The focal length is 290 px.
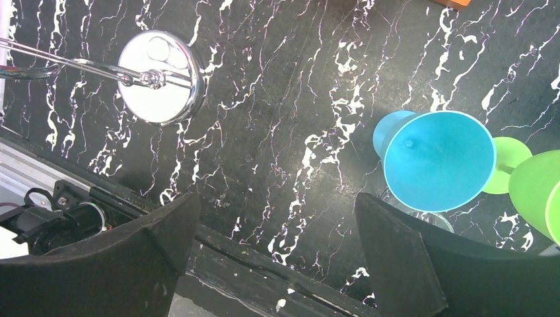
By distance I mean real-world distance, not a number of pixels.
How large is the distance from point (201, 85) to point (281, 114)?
5.11 inches

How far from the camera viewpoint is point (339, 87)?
0.393 m

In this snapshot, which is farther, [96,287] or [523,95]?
[523,95]

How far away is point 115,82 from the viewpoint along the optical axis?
0.473 m

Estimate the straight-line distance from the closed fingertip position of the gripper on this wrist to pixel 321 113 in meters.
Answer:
0.278

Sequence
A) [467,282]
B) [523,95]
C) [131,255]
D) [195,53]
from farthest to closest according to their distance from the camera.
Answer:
1. [195,53]
2. [523,95]
3. [131,255]
4. [467,282]

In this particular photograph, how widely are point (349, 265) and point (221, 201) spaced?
8.90 inches

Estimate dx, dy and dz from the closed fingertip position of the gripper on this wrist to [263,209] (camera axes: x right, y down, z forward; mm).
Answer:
(-20, 59, 307)

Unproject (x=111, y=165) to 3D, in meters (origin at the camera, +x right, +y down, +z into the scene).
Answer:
(-0.303, 0.007, 0.509)

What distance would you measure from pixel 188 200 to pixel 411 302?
9.8cm

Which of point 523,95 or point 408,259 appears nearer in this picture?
point 408,259

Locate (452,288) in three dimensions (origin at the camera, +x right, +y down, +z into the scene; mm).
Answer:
(40, 30, 66)

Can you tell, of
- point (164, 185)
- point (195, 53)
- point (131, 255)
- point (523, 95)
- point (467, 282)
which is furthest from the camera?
point (164, 185)

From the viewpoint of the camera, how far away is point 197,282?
513 mm

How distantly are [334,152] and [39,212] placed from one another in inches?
17.80

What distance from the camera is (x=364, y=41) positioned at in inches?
14.76

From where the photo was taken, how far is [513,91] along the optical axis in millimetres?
347

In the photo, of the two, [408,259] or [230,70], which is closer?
[408,259]

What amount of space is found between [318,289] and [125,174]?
388 mm

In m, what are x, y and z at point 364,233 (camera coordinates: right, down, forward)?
(0.039, 0.033, 0.132)

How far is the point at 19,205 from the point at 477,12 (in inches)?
33.64

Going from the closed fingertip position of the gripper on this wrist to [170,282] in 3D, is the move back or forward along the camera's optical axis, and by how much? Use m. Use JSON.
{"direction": "back", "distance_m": 0.038}

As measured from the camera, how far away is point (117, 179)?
1.680ft

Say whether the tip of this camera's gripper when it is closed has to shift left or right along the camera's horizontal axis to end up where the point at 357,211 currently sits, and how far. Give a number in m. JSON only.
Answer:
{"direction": "right", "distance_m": 0.047}

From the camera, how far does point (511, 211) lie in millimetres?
373

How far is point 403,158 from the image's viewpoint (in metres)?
0.315

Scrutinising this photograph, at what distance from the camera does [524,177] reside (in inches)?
10.06
